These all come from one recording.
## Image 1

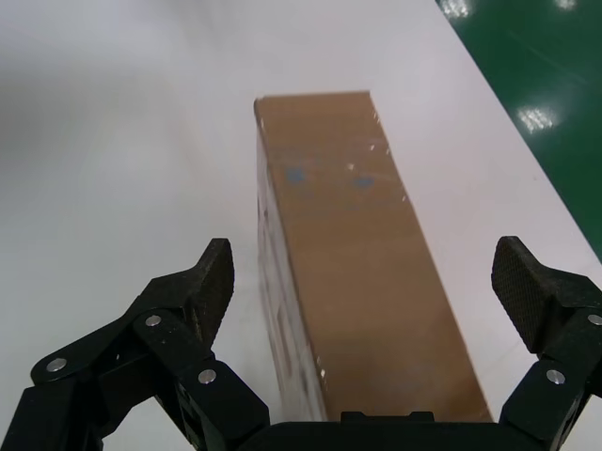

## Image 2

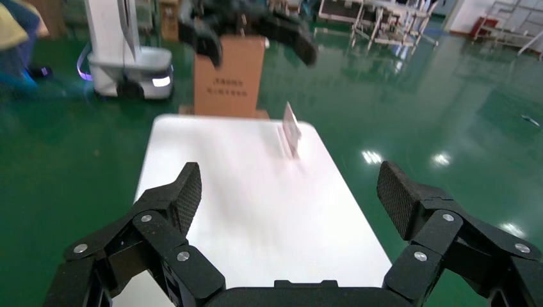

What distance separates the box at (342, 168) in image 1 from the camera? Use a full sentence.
The distance from the camera to the box at (342, 168) in image 1 is 6.5 in.
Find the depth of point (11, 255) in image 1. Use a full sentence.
Point (11, 255) in image 1 sits 15.9 in from the camera.
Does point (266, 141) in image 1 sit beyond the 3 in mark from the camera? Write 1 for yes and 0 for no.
1
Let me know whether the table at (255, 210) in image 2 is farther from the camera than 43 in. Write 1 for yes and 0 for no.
0
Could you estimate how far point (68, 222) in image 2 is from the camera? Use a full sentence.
The depth of point (68, 222) in image 2 is 52.4 in.
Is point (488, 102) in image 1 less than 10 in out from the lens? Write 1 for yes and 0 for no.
0
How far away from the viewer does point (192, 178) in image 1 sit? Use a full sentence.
Measured from the camera, point (192, 178) in image 1 is 17.4 in away.
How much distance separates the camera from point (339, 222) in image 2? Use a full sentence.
Point (339, 222) in image 2 is at a depth of 27.4 in.
